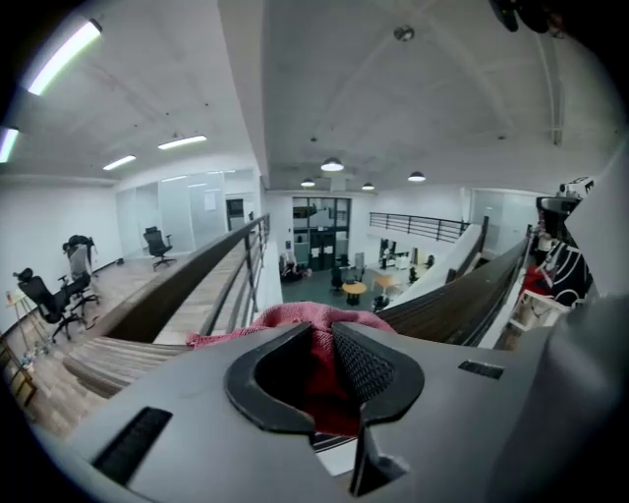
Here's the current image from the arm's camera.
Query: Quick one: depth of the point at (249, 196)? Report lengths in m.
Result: Approximately 6.83 metres
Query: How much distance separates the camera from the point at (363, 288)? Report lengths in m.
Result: Approximately 6.07 metres
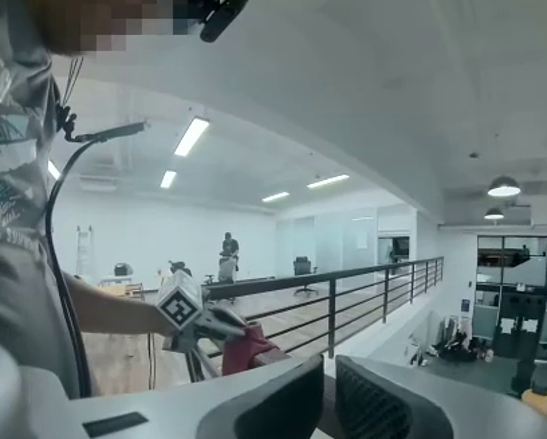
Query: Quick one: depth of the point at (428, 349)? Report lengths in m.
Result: Approximately 4.94 metres
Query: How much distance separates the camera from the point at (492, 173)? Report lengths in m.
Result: Approximately 3.45 metres
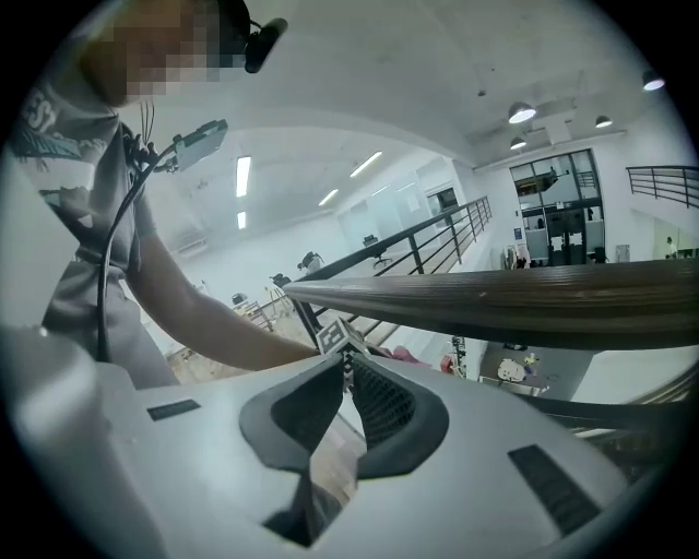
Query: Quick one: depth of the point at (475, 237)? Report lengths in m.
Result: Approximately 3.21 metres
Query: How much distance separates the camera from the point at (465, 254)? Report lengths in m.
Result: Approximately 2.76 metres
